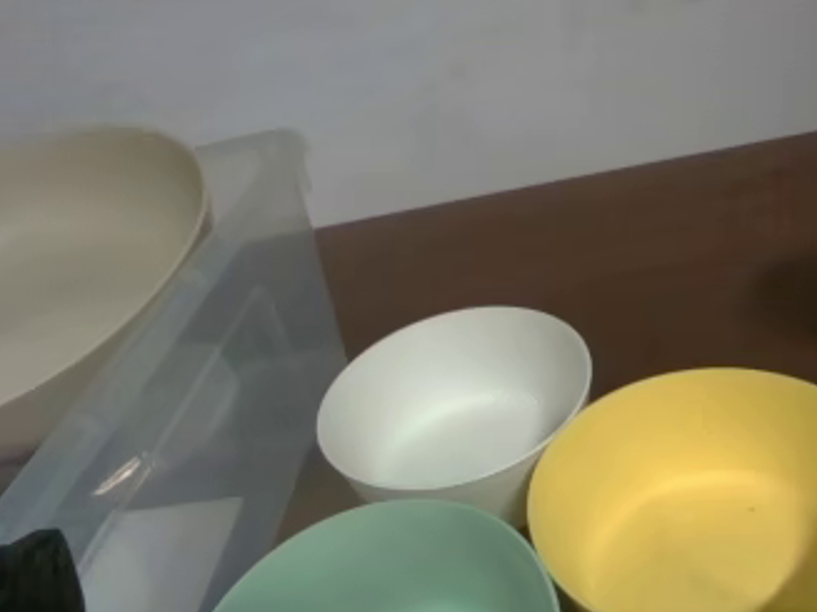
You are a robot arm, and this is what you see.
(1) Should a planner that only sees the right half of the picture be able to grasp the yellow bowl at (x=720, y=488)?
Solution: Yes
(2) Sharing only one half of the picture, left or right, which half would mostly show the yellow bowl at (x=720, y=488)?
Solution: Right
